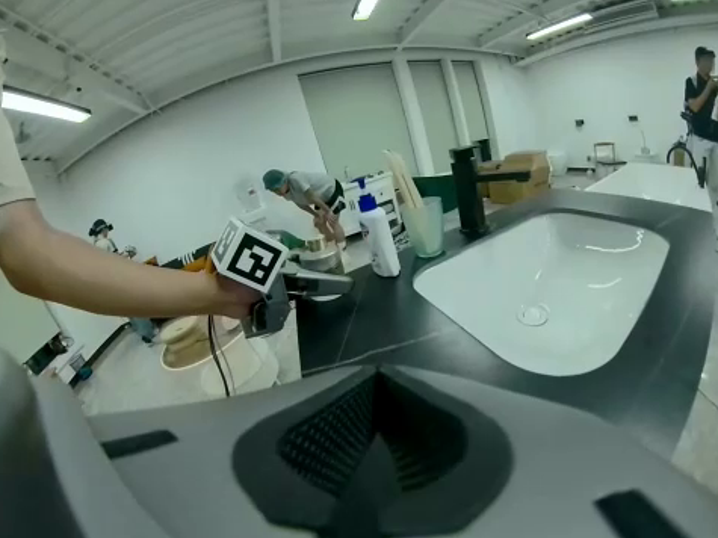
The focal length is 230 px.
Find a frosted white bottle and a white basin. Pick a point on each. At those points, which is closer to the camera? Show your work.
Frosted white bottle: pixel (375, 228), depth ≈ 34.8 cm
White basin: pixel (553, 293), depth ≈ 40.4 cm
Depths: 34.8 < 40.4
Closer to the camera: frosted white bottle
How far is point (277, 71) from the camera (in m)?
2.39
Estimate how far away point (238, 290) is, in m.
0.27
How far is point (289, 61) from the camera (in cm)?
230.2
